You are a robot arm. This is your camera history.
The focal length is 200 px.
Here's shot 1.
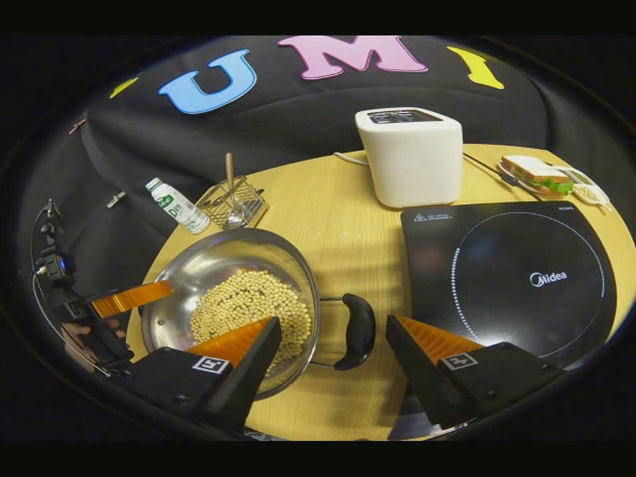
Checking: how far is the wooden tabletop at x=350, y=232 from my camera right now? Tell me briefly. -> 0.287 m from the camera.
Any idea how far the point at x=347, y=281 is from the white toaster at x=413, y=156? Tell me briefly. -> About 0.196 m.
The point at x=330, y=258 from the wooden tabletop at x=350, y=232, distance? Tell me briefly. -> About 0.054 m.
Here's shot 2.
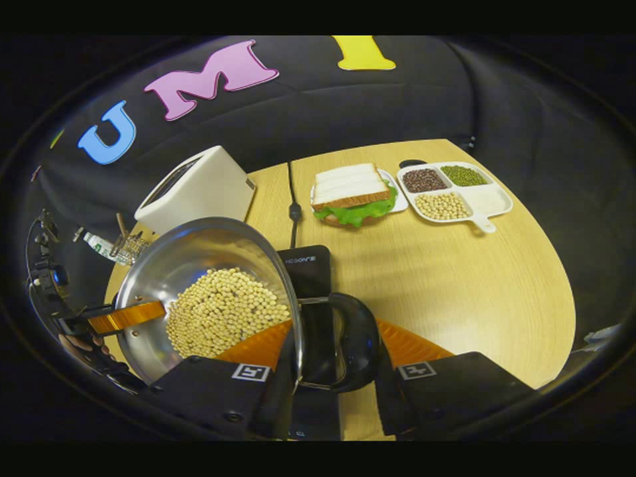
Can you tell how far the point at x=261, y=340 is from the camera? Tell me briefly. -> 0.100 m, roughly.
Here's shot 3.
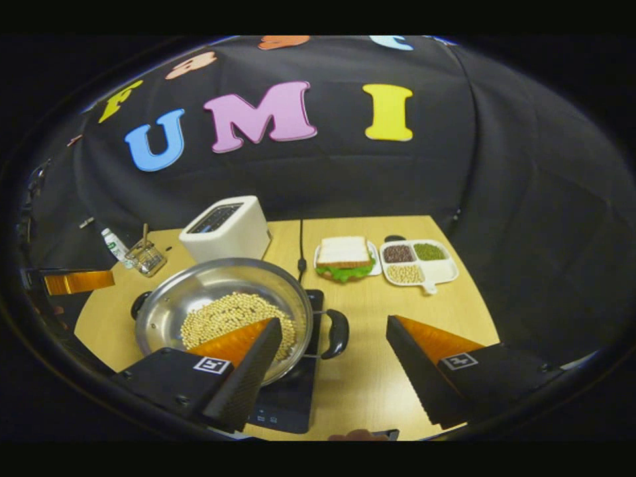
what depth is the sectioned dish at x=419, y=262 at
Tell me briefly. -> That's 0.362 m.
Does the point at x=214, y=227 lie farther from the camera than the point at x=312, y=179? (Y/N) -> N
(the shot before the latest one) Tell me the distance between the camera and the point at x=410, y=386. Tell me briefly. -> 0.045 m from the camera.
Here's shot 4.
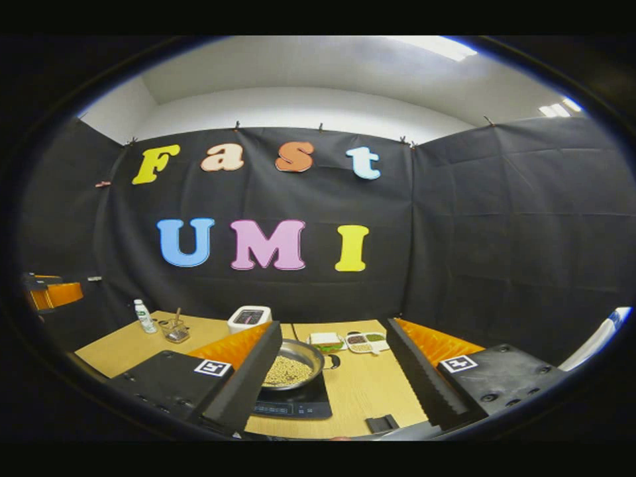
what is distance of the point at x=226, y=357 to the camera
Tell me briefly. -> 0.080 m from the camera.
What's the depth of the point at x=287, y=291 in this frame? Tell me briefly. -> About 1.017 m.
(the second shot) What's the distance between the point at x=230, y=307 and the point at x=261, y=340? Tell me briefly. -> Somewhere around 0.099 m.
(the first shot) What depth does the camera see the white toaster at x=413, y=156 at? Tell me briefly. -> The white toaster at x=413, y=156 sits about 0.205 m away.
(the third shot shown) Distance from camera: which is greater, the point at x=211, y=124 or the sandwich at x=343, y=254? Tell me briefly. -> The point at x=211, y=124 sits farther back.
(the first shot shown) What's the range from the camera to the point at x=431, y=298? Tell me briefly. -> 0.143 m from the camera.
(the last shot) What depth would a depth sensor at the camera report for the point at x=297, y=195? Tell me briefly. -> Roughly 1.039 m.
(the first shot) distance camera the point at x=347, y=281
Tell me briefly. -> About 0.233 m from the camera.
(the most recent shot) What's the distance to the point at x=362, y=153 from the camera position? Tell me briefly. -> Close to 1.055 m.
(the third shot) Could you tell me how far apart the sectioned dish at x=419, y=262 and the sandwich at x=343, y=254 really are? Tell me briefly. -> It's about 0.158 m.
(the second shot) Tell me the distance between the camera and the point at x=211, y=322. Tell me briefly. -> Approximately 0.171 m.
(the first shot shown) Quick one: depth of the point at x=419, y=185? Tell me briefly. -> About 0.243 m.
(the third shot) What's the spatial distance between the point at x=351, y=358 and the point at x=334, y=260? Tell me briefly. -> ~0.192 m
